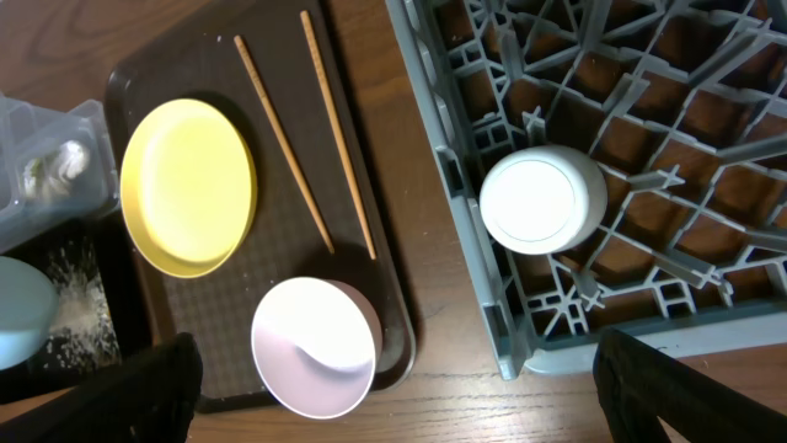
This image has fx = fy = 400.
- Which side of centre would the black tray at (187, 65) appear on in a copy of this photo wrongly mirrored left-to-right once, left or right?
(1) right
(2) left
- 1
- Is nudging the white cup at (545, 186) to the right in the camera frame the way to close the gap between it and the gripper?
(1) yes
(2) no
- 2
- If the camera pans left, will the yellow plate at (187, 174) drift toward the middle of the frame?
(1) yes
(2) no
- 1
